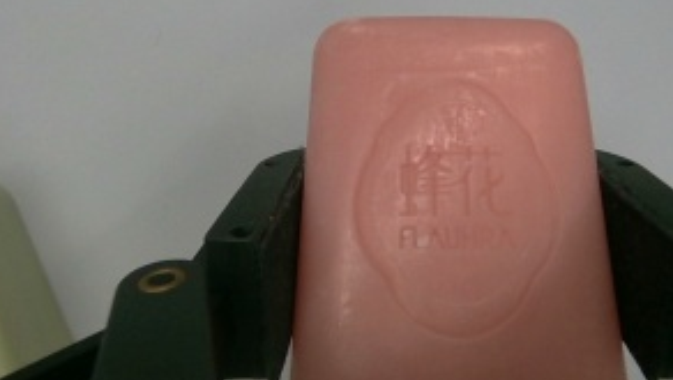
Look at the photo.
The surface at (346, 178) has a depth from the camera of 7.6 cm.
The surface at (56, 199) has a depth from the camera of 18.5 cm.
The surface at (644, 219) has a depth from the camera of 6.9 cm.
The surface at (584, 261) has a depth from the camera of 7.2 cm.
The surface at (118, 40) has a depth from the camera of 20.9 cm.
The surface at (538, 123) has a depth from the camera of 7.5 cm.
